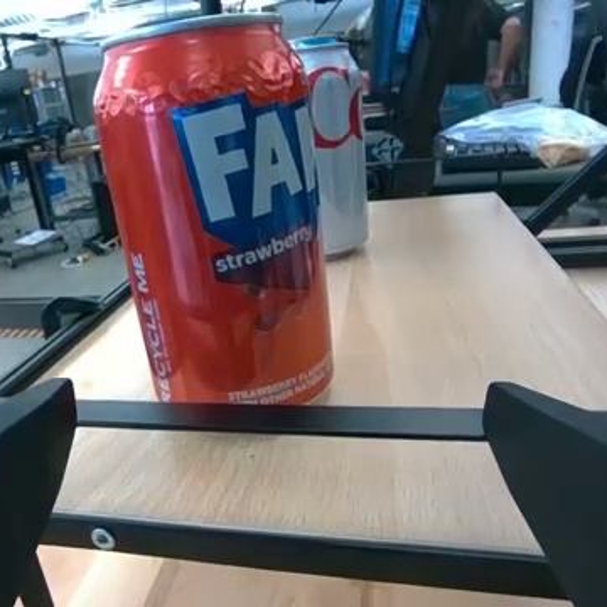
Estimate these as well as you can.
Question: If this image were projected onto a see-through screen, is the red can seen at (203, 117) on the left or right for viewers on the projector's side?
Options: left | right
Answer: left

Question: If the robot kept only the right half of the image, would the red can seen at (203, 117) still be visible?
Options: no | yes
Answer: no

